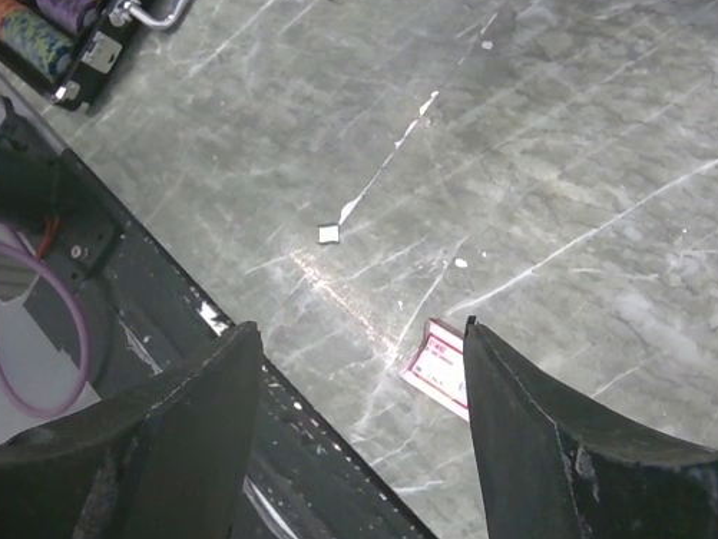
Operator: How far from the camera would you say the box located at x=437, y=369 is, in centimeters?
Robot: Roughly 32.9 centimeters.
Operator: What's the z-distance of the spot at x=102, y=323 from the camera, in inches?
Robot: I'd say 18.0 inches.
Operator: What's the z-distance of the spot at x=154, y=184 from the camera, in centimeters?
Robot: That's 46.3 centimeters.
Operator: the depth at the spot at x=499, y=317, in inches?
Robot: Roughly 13.0 inches.
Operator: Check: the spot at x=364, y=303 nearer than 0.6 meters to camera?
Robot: yes
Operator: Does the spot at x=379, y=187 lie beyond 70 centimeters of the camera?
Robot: no
